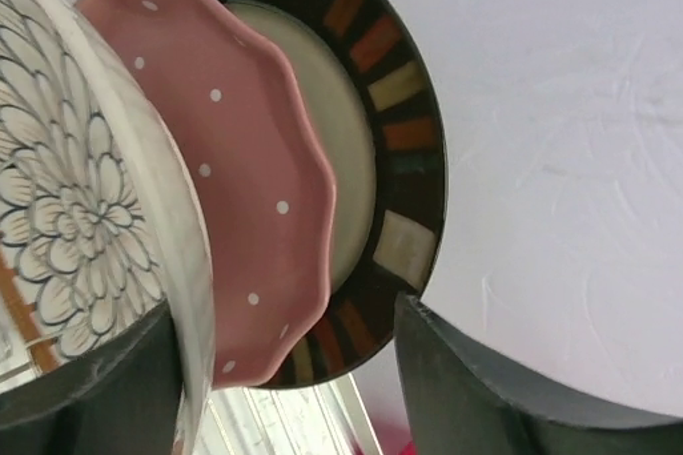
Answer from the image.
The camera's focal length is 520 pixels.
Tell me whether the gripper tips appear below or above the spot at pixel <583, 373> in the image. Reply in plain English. The gripper tips appear above the spot at pixel <583, 373> in the image.
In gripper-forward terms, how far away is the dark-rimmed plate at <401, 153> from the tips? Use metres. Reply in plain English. The gripper's remaining advance to be level with the dark-rimmed plate at <401, 153> is 0.079 m.
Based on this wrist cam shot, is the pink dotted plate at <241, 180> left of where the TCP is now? yes
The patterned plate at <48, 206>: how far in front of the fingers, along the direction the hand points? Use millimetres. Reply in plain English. The forward offset of the patterned plate at <48, 206> from the gripper's fingertips along the gripper's pointing direction is 67 mm.
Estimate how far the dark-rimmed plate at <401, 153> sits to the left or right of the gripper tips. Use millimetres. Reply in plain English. The left-right offset of the dark-rimmed plate at <401, 153> with respect to the end effector is 44 mm to the right.
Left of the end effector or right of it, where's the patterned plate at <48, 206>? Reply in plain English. To bring the tool in line with the patterned plate at <48, 206>, nudge it left.
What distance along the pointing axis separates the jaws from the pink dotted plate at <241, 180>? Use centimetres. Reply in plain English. The pink dotted plate at <241, 180> lies ahead of the gripper tips, along the gripper axis, by 8.4 cm.
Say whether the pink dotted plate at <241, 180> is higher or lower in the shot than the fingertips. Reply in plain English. In the shot, the pink dotted plate at <241, 180> appears higher than the fingertips.
